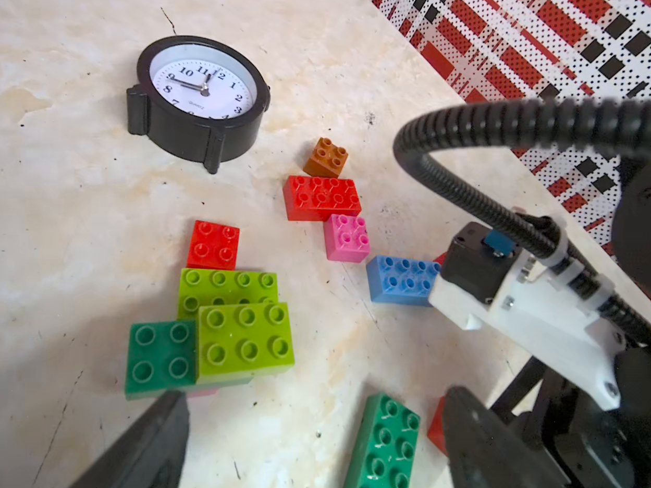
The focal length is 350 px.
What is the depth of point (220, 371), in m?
0.17
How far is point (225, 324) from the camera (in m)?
0.18
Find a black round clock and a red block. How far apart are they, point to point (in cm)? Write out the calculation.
Black round clock: pixel (199, 99), depth: about 29.6 cm
Red block: pixel (317, 196), depth: about 29.3 cm
Offset across the image: about 12.6 cm
Depth offset = 29.6 - 29.3 = 0.3 cm
Total distance = sqrt(offset across the image^2 + depth offset^2) = sqrt(12.6^2 + 0.3^2) = 12.6 cm
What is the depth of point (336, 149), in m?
0.33
